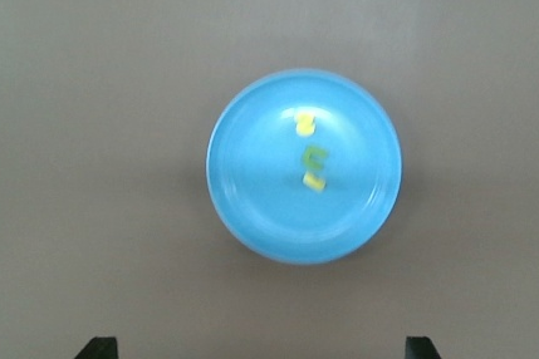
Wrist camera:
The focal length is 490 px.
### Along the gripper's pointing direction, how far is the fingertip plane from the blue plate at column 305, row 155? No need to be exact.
35 centimetres

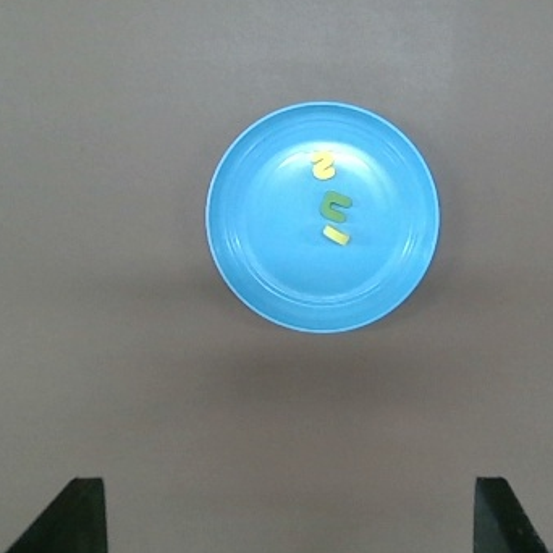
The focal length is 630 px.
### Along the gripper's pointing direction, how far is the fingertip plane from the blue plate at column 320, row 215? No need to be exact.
39 centimetres

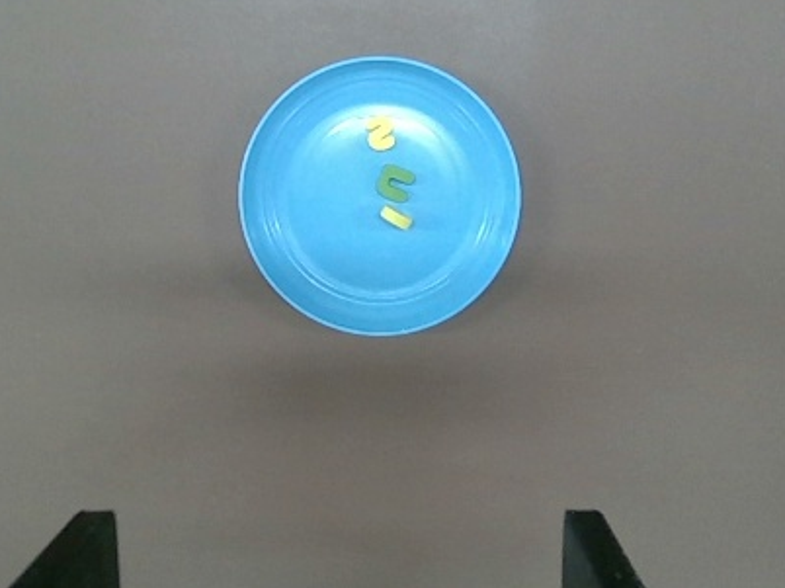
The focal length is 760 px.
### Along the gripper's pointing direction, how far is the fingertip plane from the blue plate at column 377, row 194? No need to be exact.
39 centimetres

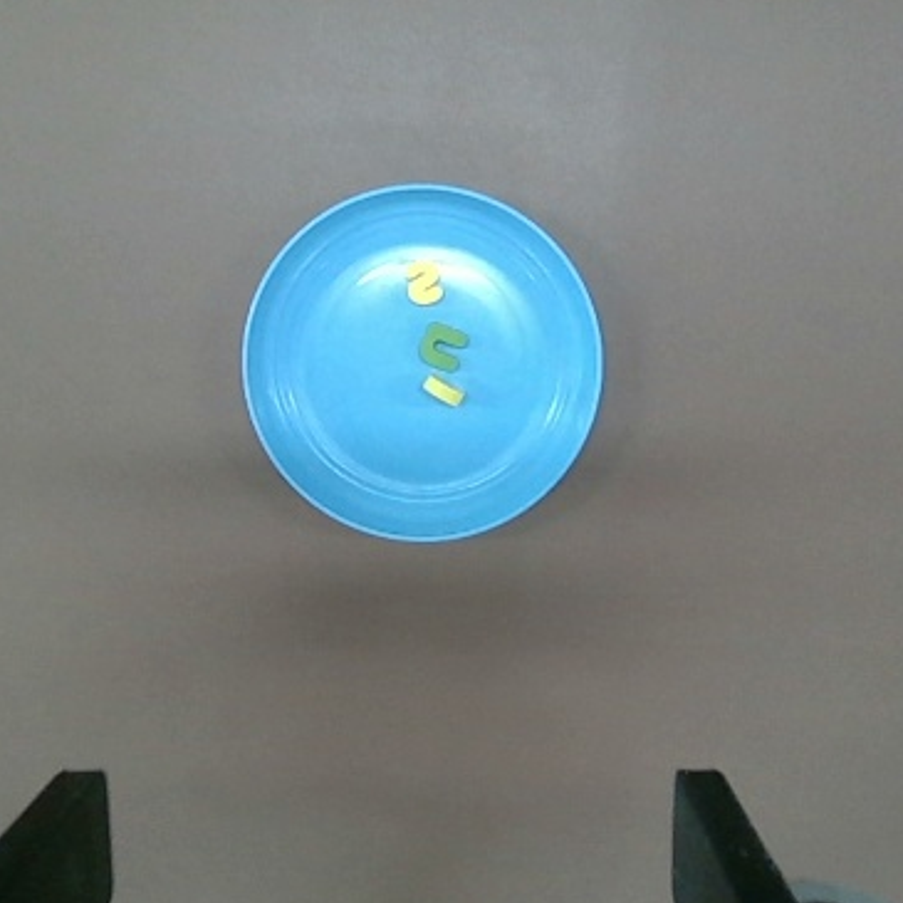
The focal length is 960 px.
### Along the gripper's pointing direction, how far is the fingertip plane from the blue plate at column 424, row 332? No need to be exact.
38 centimetres

